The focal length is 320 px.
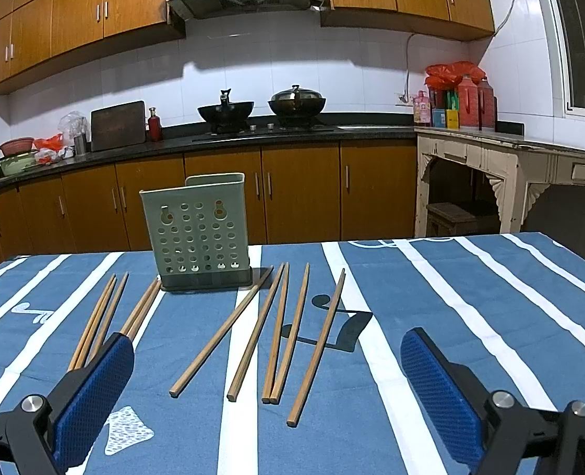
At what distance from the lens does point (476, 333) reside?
307 millimetres

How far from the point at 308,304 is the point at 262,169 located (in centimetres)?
122.4

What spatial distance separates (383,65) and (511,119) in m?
0.93

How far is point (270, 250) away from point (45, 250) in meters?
1.83

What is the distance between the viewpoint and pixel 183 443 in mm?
198

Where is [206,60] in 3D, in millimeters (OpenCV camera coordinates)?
(-542, -1159, 1823)

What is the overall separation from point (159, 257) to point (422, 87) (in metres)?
2.18

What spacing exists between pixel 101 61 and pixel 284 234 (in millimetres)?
1800

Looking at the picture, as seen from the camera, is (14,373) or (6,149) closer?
(14,373)

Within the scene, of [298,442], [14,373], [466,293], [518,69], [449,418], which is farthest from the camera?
[518,69]

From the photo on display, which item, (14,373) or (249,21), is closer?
(14,373)

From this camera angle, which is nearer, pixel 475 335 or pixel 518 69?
pixel 475 335

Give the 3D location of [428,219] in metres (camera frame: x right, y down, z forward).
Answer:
(0.676, -0.091, 1.497)

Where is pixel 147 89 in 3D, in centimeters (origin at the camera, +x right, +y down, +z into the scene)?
(-96.0, -100.5, 185.2)

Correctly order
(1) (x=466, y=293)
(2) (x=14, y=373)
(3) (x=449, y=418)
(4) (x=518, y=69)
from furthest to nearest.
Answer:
(4) (x=518, y=69), (1) (x=466, y=293), (2) (x=14, y=373), (3) (x=449, y=418)

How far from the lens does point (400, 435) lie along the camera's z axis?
203 mm

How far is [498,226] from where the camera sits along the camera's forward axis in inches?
47.95

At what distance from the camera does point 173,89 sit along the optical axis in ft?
6.14

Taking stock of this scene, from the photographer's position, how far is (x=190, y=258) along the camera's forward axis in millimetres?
416

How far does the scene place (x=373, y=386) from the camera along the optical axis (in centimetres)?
25.5

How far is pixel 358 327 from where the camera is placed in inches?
13.39

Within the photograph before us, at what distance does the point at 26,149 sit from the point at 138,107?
0.94m

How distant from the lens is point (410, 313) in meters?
0.36
